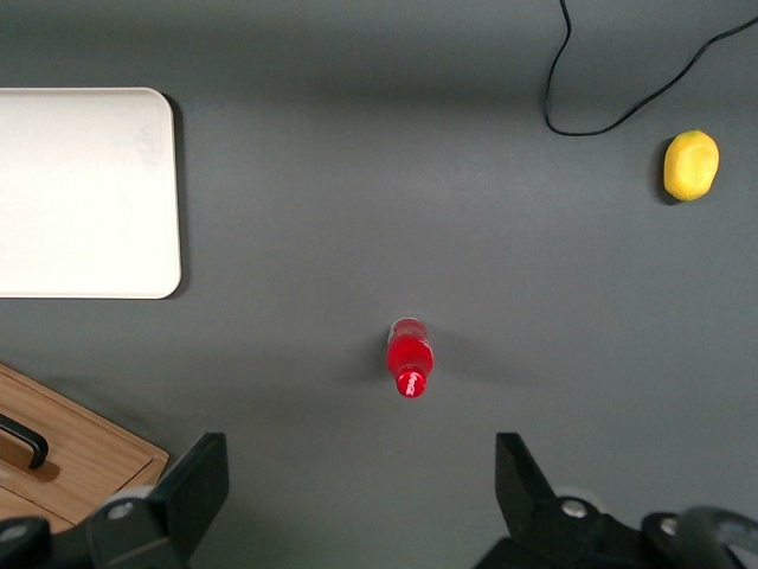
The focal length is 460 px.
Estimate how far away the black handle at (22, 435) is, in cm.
51.9
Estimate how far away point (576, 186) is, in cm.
58.3
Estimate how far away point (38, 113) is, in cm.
58.3
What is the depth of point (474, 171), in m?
0.583
